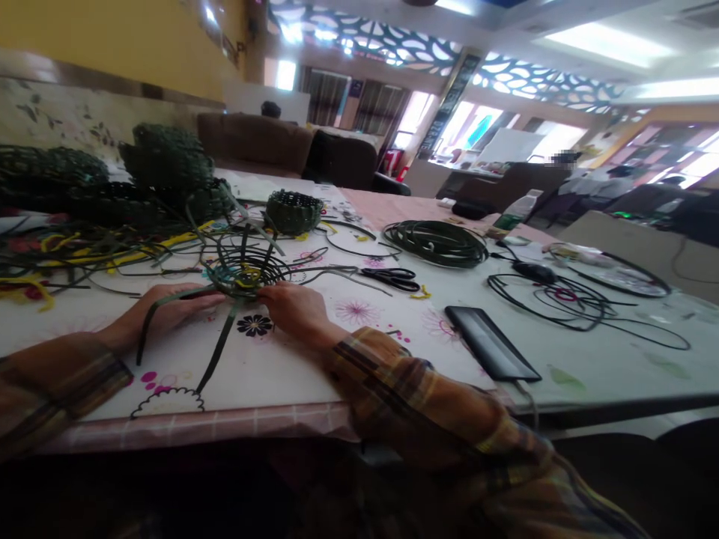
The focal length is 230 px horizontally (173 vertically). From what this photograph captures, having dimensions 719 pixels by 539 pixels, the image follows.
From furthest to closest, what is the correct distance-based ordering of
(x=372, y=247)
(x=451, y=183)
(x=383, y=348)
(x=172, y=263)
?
(x=451, y=183) > (x=372, y=247) > (x=172, y=263) > (x=383, y=348)

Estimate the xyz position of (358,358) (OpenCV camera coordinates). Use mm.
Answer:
(-4, 131, 261)

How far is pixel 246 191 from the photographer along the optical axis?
763 mm

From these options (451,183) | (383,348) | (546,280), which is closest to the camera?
(383,348)

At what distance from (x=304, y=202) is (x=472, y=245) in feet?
1.72

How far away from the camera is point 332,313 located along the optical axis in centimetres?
38.8

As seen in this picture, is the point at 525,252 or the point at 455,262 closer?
the point at 455,262

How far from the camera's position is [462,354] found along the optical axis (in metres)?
0.40

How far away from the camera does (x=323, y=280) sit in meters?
0.45

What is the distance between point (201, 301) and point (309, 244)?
1.164 feet

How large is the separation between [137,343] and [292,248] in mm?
392

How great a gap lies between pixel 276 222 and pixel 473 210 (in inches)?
37.81

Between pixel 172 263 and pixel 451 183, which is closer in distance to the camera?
pixel 172 263

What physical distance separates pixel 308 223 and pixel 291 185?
0.55 m

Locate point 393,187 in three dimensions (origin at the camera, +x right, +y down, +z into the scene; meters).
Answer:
(0.219, -0.779, 1.794)

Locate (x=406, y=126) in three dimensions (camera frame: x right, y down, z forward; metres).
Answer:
(0.950, -4.184, 5.610)

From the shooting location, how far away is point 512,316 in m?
0.53

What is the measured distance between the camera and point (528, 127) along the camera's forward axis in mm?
5961

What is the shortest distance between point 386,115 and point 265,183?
18.806 ft

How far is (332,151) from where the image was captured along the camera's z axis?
1601 millimetres

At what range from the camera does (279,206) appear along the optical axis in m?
0.54

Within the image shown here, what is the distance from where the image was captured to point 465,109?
577.8cm
